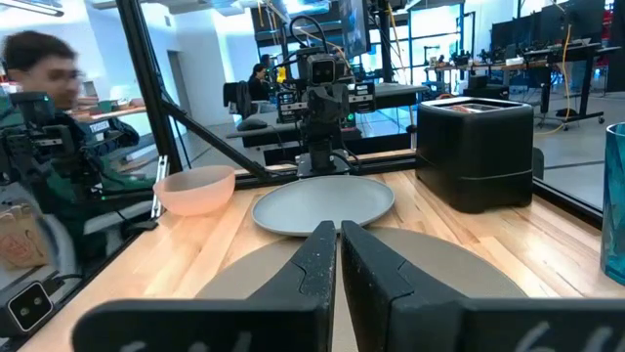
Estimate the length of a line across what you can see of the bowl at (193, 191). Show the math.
Physical span ≈ 14.8 cm
Edges: (159, 198), (234, 185)
Span in pixels = √((234 − 159)² + (198 − 185)²) = 76 px
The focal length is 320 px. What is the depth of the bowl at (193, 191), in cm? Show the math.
Distance = focal length × physical span / span in pixels = 320 × 14.8 / 76 = 62.3 cm
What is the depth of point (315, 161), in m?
0.758
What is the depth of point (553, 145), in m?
3.497
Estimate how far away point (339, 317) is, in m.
0.337
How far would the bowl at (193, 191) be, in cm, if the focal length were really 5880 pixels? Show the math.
Distance = focal length × physical span / span in pixels = 5880 × 14.8 / 76 = 1145.1 cm
